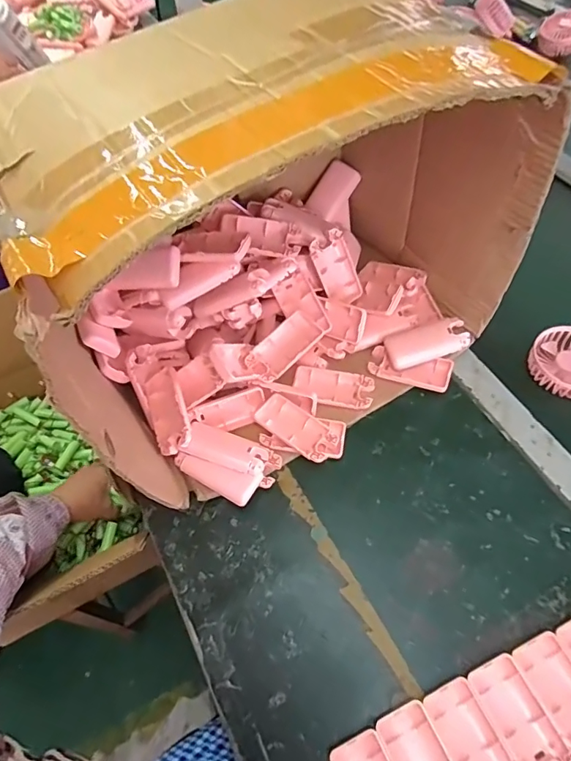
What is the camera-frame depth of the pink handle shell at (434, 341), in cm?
56.0
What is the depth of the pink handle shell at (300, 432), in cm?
52.5
